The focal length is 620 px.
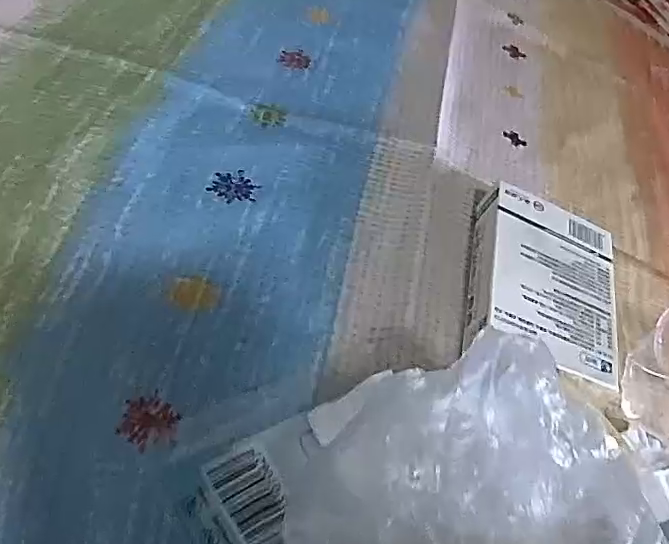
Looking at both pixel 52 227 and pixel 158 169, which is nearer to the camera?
pixel 52 227

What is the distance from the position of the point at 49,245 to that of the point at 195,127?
0.095m

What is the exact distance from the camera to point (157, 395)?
20.8cm

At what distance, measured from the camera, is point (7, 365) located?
0.647ft

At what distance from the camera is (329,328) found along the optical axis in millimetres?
245

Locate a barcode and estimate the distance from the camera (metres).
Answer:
(588, 235), 0.294 metres

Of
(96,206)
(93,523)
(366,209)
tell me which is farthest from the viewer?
(366,209)

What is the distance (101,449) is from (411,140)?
8.83 inches

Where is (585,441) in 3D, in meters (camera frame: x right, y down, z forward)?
(0.065, 0.044, 0.146)

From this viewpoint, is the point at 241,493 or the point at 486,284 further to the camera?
the point at 486,284

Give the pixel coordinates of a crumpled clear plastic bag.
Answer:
(477, 507)

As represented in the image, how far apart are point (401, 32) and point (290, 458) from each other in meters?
0.307

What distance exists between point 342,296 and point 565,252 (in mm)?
111

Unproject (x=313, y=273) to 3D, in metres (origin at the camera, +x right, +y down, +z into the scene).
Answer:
(-0.009, 0.000, 0.260)

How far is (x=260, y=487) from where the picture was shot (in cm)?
19.4

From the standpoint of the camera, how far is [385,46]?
38.5cm

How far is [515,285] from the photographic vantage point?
0.847ft

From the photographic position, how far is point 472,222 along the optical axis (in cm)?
30.5

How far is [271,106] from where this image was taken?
12.50 inches
